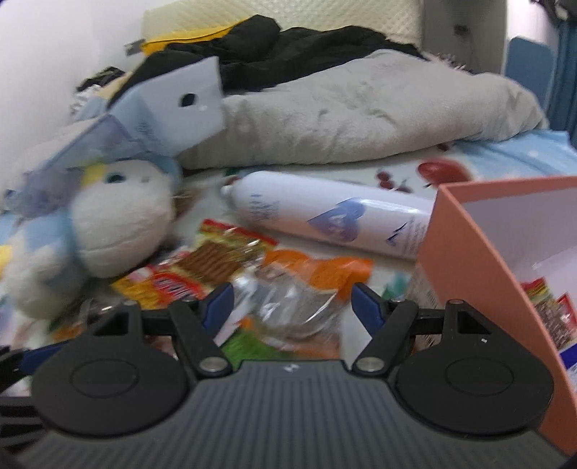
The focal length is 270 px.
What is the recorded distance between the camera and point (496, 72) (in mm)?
1168

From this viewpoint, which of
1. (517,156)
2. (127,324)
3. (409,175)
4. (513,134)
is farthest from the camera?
(513,134)

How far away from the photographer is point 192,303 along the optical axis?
0.093 metres

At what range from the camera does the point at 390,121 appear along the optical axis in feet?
1.171

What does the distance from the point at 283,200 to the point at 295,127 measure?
5.71 inches

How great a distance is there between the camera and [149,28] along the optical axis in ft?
3.936

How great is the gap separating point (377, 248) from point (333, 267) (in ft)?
0.167

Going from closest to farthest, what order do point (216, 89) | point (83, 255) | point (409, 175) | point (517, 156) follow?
point (83, 255)
point (216, 89)
point (409, 175)
point (517, 156)

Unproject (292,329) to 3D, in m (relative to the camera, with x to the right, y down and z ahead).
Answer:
(0.000, 0.072, 0.170)

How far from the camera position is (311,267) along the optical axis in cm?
20.0

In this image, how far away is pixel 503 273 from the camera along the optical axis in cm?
8.2

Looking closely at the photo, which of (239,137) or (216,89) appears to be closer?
(216,89)

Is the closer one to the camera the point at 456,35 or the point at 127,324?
the point at 127,324

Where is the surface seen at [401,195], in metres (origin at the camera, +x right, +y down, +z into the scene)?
(0.098, -0.025, 0.226)

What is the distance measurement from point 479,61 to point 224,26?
1.728 meters

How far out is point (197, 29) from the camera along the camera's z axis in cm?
123.2

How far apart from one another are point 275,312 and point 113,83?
50.46 inches

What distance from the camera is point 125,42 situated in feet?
4.118

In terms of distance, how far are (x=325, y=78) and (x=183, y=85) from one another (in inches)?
13.16

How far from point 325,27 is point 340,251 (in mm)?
1631

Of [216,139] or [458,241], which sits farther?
[216,139]

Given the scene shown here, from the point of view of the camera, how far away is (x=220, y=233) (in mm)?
282

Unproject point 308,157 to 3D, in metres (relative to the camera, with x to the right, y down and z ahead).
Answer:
(0.023, -0.091, 0.359)
